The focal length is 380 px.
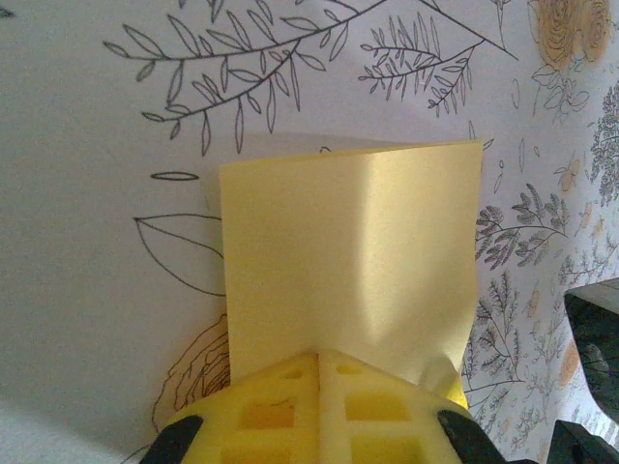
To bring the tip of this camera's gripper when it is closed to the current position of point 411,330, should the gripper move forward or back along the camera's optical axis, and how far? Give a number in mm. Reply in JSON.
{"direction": "forward", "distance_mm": 23}

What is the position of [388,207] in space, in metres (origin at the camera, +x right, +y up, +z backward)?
(0.019, 0.007, -0.097)

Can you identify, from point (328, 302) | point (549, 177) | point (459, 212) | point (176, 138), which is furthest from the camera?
point (549, 177)

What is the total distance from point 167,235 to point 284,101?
3.4 cm

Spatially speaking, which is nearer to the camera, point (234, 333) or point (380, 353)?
point (234, 333)

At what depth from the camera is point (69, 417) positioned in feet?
0.200

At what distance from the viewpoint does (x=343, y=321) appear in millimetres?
95

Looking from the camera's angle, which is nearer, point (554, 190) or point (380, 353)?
point (380, 353)

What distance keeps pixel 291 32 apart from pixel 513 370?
7.42 inches

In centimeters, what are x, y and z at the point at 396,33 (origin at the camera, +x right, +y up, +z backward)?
(2.0, 4.8, -9.0)

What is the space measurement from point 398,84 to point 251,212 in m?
0.052

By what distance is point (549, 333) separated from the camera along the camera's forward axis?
0.212m

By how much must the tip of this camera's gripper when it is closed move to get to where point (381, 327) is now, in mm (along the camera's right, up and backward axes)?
(18, 8, -12)

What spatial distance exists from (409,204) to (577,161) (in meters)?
0.138

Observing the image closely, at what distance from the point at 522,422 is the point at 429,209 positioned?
7.00 inches

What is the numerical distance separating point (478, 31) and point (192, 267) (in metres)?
0.106

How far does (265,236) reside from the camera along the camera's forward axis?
7.6 centimetres

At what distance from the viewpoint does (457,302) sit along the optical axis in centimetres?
13.4

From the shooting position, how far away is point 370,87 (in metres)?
0.088

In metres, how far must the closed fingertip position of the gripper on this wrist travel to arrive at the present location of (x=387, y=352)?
0.026

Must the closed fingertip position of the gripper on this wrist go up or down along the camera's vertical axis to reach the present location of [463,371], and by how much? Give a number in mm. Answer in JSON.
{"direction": "down", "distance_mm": 22}

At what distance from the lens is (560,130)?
165 millimetres

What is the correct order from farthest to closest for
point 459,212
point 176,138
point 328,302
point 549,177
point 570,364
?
1. point 570,364
2. point 549,177
3. point 459,212
4. point 328,302
5. point 176,138

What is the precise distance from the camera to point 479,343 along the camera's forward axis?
155 millimetres

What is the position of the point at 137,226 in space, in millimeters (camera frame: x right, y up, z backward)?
(-29, 1, -62)

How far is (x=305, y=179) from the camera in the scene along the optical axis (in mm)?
79

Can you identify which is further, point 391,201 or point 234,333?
point 391,201
